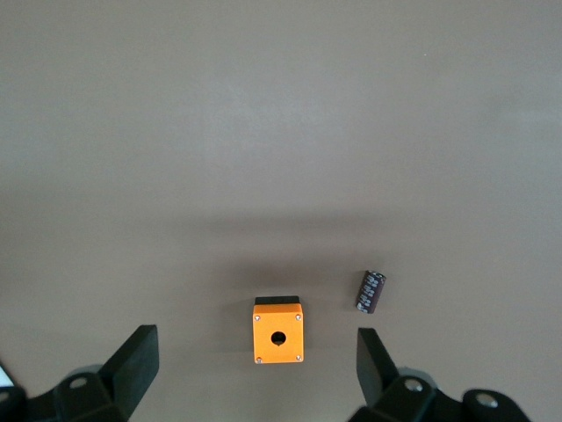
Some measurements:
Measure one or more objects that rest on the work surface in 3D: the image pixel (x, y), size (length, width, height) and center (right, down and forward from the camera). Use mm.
1. orange box: [277, 321]; [83, 70, 62]; [-5, 178, 520] mm
2. black cylindrical capacitor: [369, 294]; [64, 28, 27]; [138, 125, 534] mm

